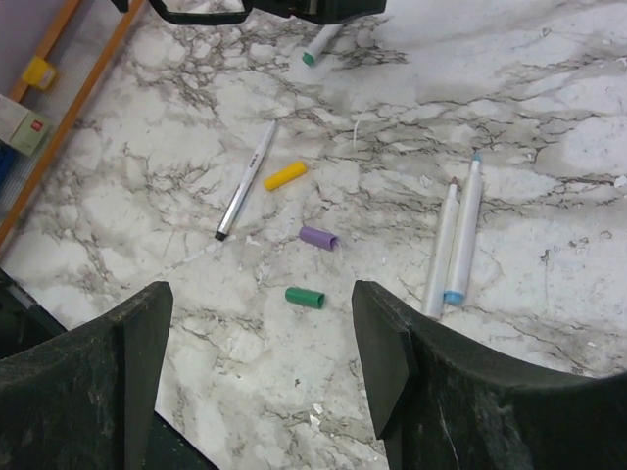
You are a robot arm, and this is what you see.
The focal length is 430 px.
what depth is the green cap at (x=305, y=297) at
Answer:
Approximately 33.6 centimeters.
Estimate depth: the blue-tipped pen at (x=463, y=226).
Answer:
Approximately 30.5 centimeters.
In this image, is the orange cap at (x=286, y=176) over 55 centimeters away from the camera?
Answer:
Nope.
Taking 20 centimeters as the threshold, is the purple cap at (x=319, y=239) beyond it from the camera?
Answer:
Yep.
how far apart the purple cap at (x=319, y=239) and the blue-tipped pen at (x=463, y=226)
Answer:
Approximately 10.9 centimeters.
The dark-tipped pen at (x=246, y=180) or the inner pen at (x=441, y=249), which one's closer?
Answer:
The inner pen.
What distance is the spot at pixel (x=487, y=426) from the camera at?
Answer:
Approximately 5.9 centimeters.
